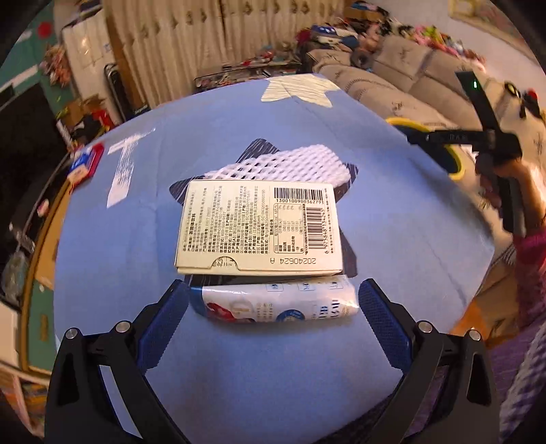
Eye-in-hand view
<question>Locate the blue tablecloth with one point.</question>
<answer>(392,246)</answer>
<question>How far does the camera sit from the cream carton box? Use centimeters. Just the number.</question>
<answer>14.3</answer>
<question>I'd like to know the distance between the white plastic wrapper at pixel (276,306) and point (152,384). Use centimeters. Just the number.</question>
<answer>12.3</answer>
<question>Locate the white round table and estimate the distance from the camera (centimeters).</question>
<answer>no white round table in this image</answer>
